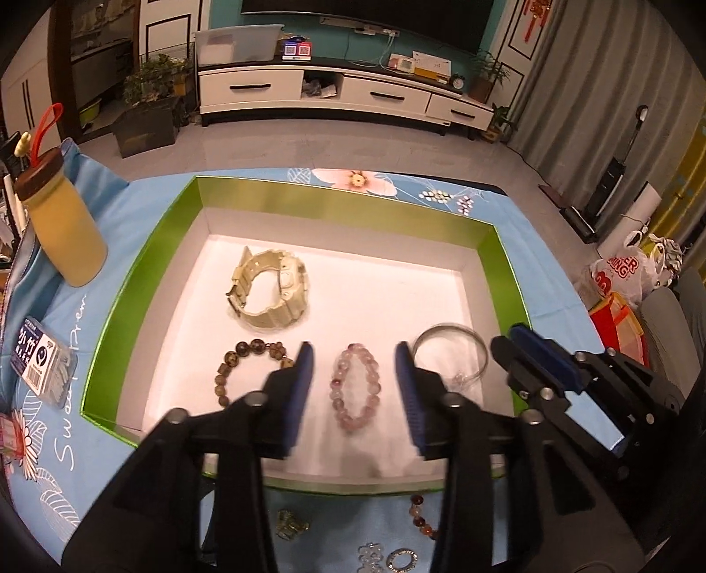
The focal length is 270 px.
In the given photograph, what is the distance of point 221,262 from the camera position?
23.1 centimetres

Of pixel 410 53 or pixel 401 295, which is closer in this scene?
pixel 401 295

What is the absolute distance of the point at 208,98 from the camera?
1123 mm

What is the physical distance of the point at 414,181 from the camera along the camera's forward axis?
0.375 meters

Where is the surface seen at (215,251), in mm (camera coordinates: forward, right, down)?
(236, -132, -27)

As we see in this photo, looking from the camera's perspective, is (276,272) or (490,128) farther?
(490,128)

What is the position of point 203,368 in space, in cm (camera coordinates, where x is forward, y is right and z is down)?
(17.2, -11.1, 6.7)

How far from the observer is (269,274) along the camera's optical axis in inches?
9.17

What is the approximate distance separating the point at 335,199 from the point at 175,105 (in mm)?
1535

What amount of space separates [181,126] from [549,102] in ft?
9.334

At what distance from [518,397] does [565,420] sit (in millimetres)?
80

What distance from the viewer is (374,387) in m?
0.191

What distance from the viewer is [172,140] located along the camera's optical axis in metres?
1.110

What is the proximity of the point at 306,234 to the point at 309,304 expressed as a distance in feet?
0.215

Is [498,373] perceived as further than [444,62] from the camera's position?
No

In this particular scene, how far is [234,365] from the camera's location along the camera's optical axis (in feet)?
0.581

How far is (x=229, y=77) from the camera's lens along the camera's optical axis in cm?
106.0

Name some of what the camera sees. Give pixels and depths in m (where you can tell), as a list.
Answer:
- small packet [42, 368]
- brown bead bracelet [240, 368]
- silver bangle [452, 352]
- pink bead bracelet [355, 381]
- yellow bottle [61, 229]
- blue cloth [547, 282]: 0.310 m
